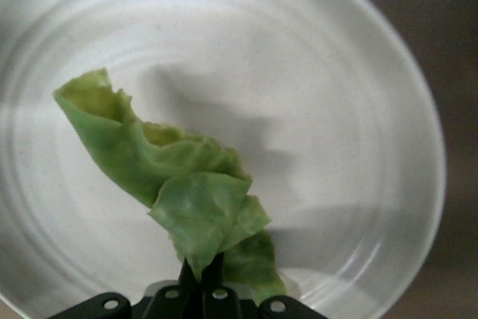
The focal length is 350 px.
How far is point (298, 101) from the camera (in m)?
0.132
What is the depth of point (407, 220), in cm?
13.8
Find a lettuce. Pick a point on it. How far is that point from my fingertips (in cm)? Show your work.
Where the fingertips would meet: at (204, 278), depth ≈ 16.4 cm
Lettuce: at (192, 183), depth ≈ 12.7 cm
Ahead = object depth - fingertip depth = 12.7 - 16.4 = -3.7 cm
Right of the fingertips ≈ -0.2 cm
Down from the fingertips ≈ -4.9 cm
Total distance = sqrt(ahead^2 + right^2 + down^2) = sqrt((-3.7)^2 + (-0.2)^2 + (-4.9)^2) = 6.1 cm
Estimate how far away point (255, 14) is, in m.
0.118
